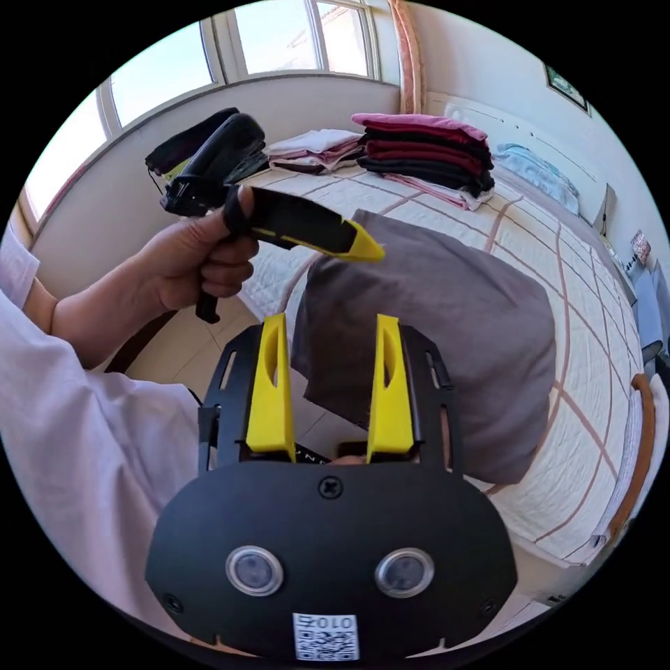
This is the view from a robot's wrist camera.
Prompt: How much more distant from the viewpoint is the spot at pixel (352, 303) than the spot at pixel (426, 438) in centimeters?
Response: 16.5 cm.

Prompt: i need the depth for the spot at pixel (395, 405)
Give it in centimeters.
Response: 7.0 cm.

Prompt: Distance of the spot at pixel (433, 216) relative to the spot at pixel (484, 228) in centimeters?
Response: 11.7 cm.

